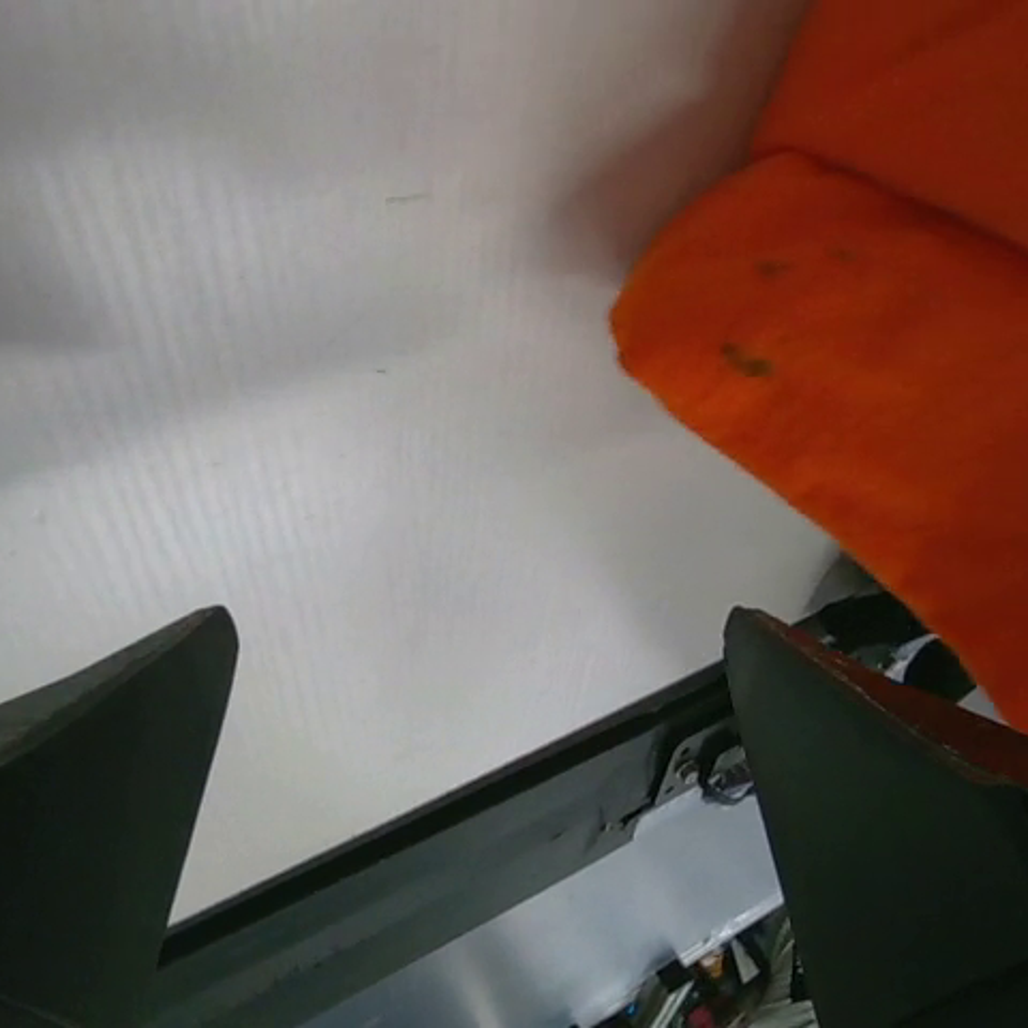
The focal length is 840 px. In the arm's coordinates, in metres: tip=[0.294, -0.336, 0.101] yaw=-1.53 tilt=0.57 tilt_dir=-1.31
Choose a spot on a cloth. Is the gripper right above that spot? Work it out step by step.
Cloth: pixel (904, 315)
Going straight down, the gripper lands at: (292, 390)
Gap right in the image ≈ 0.103 m
Gap up in the image ≈ 0.029 m
Image right, in the arm's axes = (cos(yaw), sin(yaw)) = (cos(-1.53), sin(-1.53)) = (0.041, -0.999)
Image up, in the arm's axes = (-sin(yaw), cos(yaw)) = (0.999, 0.041)
Move = gap right × image right + gap up × image up = 0.103 × (0.041, -0.999) + 0.029 × (0.999, 0.041) = (0.033, -0.102) m
New position = tip + move = (0.294, -0.336) + (0.033, -0.102) = (0.327, -0.438) m
Distance to move = √(0.033² + (-0.102)²) = 0.107 m
Lined up (within 0.02 m)? 0.107 ≥ 0.02, so no
